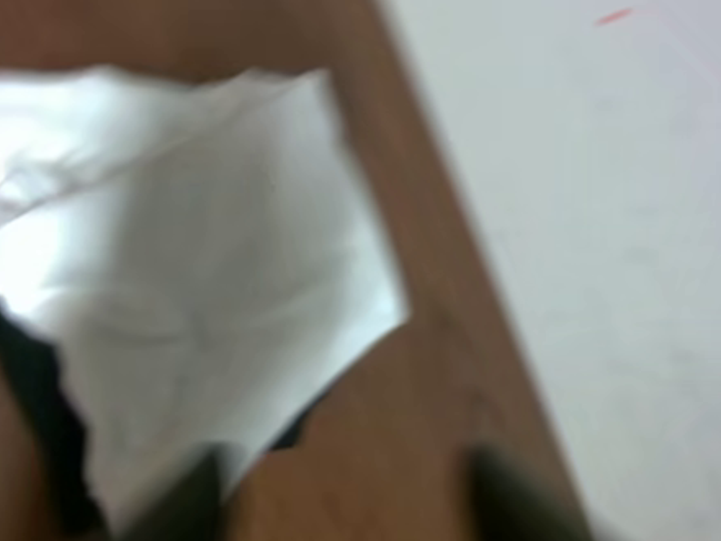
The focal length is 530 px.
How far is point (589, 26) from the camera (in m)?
0.372
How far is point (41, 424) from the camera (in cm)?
25.3
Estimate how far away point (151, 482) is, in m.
0.220
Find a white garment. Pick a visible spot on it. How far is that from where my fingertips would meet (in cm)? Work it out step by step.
Where the fingertips would meet: pixel (344, 466), depth ≈ 9.5 cm
White garment: pixel (143, 206), depth ≈ 21.9 cm
Ahead = object depth - fingertip depth = 21.9 - 9.5 = 12.4 cm
Right of the fingertips ≈ -8.5 cm
Down from the fingertips ≈ -6.4 cm
Straight-line distance = sqrt(ahead^2 + right^2 + down^2) = sqrt(12.4^2 + (-8.5)^2 + (-6.4)^2) = 16.3 cm
